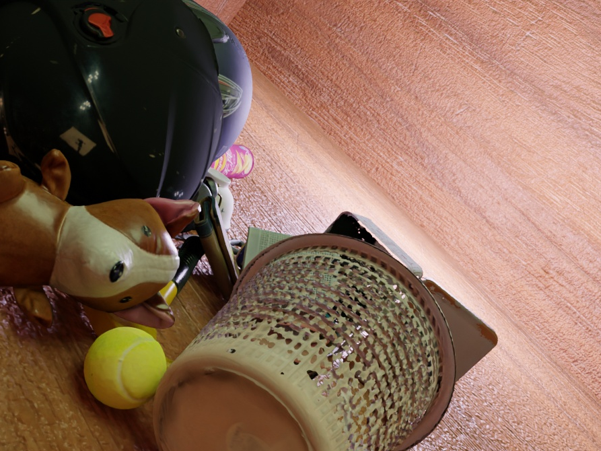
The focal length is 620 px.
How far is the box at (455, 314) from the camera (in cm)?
85.9
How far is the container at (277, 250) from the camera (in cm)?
74.5
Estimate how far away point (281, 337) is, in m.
0.695
